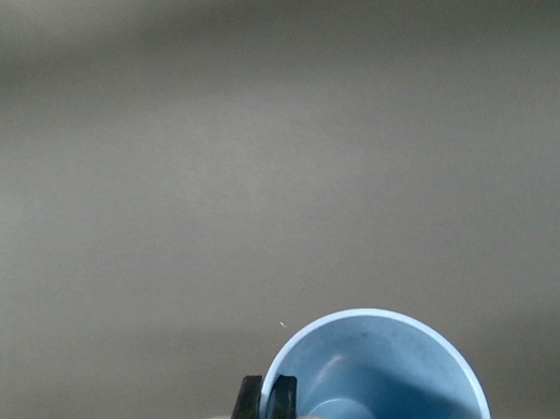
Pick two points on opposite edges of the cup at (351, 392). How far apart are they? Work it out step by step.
Physical size: about 8.3 cm
Opposite edges: (264, 387), (486, 402)
Apparent size = sqrt((486 - 264)^2 + (402 - 387)^2) = 223 px
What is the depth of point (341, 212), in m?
0.452
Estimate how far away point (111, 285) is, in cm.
55.8
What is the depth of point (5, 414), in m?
0.651
